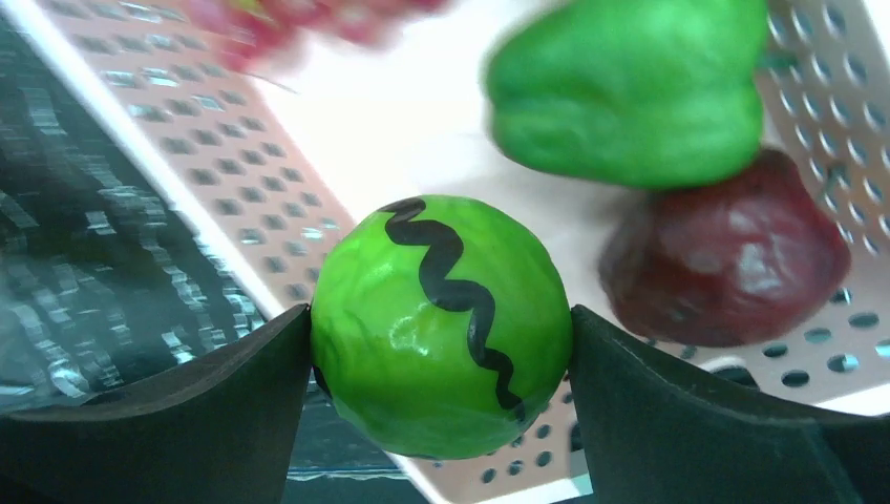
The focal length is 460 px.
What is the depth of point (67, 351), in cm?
33.7
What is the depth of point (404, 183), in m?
0.221
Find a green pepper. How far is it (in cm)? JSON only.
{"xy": [622, 89], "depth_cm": 12.3}
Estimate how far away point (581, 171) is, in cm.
14.2
